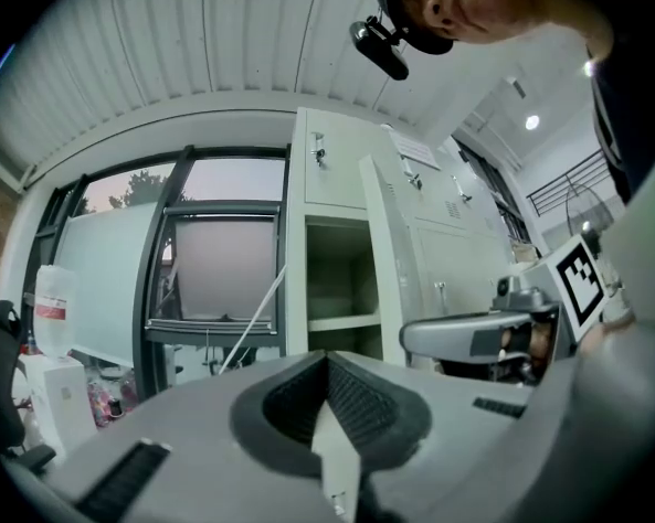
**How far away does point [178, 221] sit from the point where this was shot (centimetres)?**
97.9 cm

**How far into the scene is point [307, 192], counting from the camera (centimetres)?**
35.0 cm

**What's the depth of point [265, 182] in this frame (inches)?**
49.8 in

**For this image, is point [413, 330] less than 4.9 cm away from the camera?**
no

